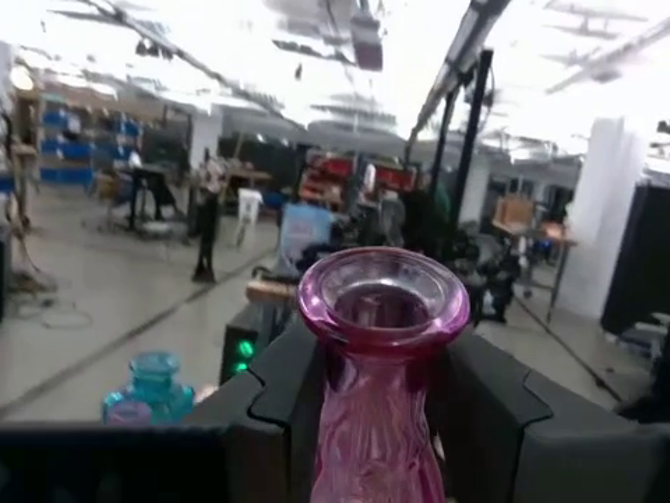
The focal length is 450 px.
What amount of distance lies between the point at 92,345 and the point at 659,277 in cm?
469.9

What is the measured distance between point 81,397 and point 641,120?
610.2 cm

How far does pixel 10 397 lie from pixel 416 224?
7.836ft

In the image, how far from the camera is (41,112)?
5.64 metres

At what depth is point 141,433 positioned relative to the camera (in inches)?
1.40

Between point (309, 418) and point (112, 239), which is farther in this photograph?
point (112, 239)

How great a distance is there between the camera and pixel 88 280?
159.13 inches

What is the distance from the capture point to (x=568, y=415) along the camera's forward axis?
0.06 metres

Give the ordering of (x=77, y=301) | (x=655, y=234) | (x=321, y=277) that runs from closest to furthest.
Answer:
(x=321, y=277) → (x=77, y=301) → (x=655, y=234)

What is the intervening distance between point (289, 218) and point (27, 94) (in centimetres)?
523.9

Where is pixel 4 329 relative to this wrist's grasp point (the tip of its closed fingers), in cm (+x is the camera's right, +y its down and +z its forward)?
(-213.6, 47.9, 278.8)

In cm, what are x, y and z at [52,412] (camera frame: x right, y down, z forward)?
(-135.9, 77.5, 215.8)

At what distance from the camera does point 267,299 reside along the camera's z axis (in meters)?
1.81

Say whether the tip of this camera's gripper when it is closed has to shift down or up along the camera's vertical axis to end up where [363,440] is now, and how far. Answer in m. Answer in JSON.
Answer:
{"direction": "down", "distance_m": 0.018}

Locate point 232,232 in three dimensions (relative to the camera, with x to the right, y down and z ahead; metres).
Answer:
(-1.462, -0.267, 6.466)

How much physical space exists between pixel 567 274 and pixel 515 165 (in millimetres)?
1564

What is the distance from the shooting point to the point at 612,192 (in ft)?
17.73

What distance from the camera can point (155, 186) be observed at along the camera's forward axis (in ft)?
20.09

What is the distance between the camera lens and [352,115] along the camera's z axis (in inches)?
223.70

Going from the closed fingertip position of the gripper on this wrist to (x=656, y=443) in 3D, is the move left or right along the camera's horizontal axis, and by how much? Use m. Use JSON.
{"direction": "right", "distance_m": 0.016}

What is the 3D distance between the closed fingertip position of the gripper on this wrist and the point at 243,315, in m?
2.46

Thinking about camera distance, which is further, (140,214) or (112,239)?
(140,214)

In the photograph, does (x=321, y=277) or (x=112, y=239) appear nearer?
(x=321, y=277)

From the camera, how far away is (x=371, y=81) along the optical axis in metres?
5.54

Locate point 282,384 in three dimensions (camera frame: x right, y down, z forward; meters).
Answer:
(-0.008, 0.020, 0.069)

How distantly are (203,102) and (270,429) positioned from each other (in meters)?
6.34

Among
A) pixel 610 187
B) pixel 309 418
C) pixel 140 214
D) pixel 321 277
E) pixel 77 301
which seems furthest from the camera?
pixel 140 214
